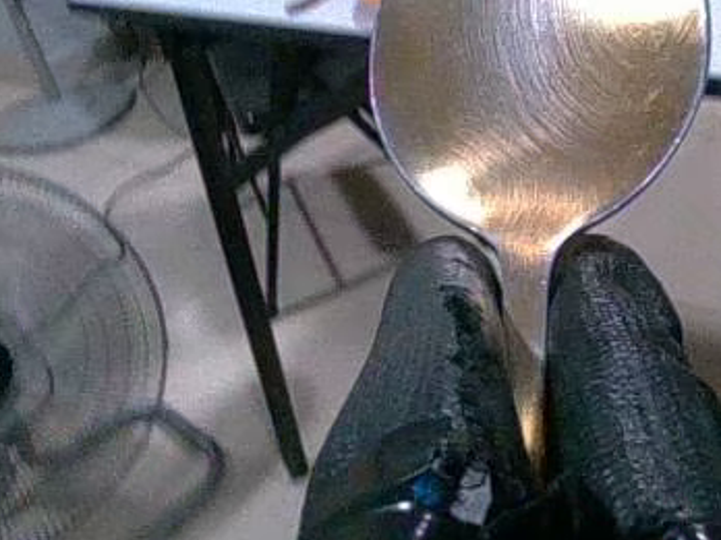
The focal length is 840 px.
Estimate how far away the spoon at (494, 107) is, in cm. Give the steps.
True span ≈ 4.3 cm
Endpoints: (372, 54), (651, 176)
Apparent span = √((651 − 372)² + (176 − 54)²) = 305 px
Depth = focal length × true span ÷ apparent span = 840 × 4.3 ÷ 305 = 11.8 cm
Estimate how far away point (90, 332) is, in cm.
93.2
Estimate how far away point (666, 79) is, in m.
0.108
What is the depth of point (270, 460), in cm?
106.8
